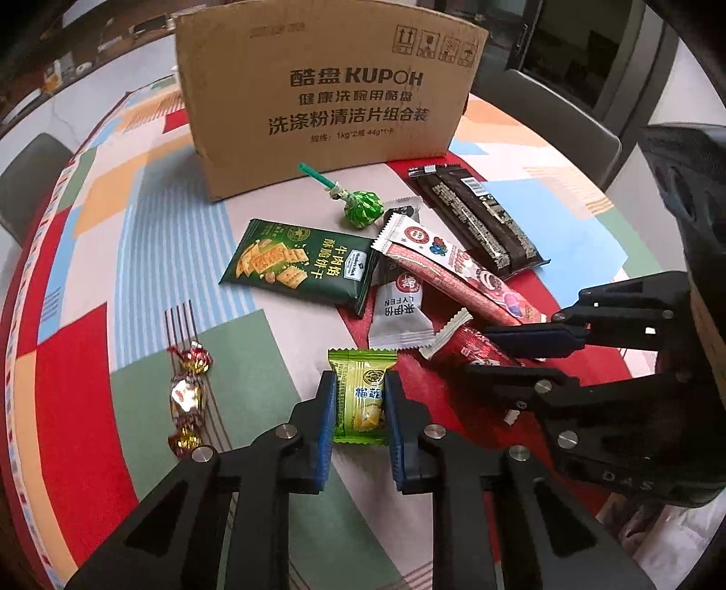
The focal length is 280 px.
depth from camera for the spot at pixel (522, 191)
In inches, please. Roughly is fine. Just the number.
10
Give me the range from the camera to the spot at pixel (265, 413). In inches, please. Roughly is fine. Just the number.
5
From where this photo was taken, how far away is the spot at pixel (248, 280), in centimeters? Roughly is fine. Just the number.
15
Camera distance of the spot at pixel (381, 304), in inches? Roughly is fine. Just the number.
6
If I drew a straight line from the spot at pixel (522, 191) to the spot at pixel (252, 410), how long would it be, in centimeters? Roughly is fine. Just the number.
31
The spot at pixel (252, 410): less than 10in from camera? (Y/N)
Y
